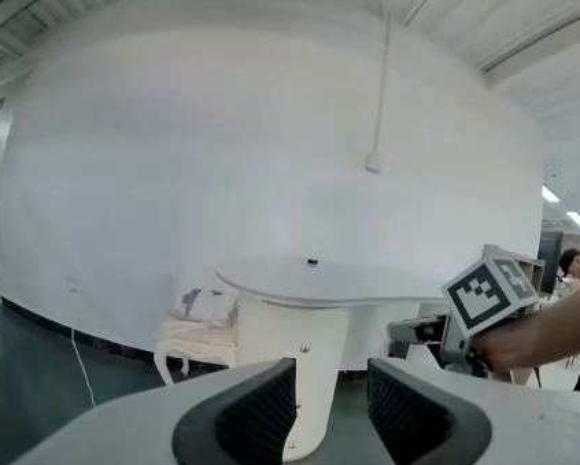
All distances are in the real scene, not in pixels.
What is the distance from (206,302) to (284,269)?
430mm

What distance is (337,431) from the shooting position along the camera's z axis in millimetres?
689

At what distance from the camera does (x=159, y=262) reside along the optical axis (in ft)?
3.386

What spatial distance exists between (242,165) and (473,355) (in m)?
1.110

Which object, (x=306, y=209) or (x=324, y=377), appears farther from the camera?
(x=306, y=209)

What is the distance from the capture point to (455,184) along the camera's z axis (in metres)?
1.100

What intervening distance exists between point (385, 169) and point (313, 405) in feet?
3.888

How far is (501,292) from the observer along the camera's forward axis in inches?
4.96

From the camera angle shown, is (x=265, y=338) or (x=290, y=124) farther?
(x=290, y=124)

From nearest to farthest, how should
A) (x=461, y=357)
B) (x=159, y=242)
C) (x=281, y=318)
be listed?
(x=461, y=357)
(x=281, y=318)
(x=159, y=242)

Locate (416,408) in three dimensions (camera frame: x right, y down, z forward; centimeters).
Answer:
(4.6, 6.8, 5.3)

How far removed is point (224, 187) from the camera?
1045mm

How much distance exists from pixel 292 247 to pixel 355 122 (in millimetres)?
778

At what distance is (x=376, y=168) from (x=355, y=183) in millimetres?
150

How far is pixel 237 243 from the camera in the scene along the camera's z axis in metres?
1.044

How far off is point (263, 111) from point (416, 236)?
3.622ft

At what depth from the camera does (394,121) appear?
1.082 metres

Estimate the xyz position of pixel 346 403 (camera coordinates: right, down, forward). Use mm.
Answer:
(268, 927, 866)

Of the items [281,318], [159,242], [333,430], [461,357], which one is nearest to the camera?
[461,357]

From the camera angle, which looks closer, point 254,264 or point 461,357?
point 461,357

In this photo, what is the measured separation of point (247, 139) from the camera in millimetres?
1051

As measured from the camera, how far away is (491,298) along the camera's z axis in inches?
5.22

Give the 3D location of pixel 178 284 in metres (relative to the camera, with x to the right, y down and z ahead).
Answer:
(-0.586, 0.256, 1.033)
